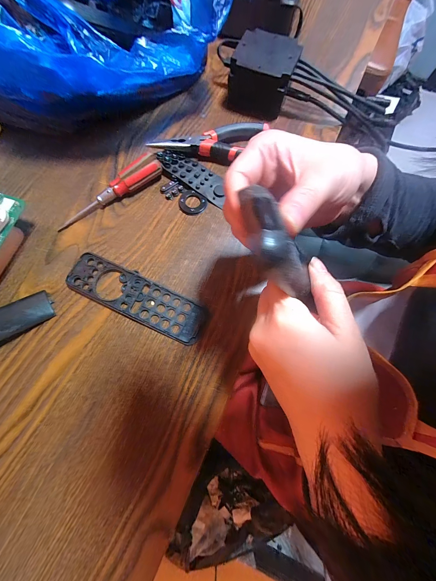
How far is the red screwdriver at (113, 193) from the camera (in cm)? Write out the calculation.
Edge pixels: (58, 230), (158, 160)
True span across the line of sight: about 14.2 cm
Apparent span = sqrt((158 - 58)^2 + (230 - 160)^2) = 122 px
Focal length: about 220 px
Distance = focal length * true span / apparent span = 220 * 14.2 / 122 = 25.6 cm
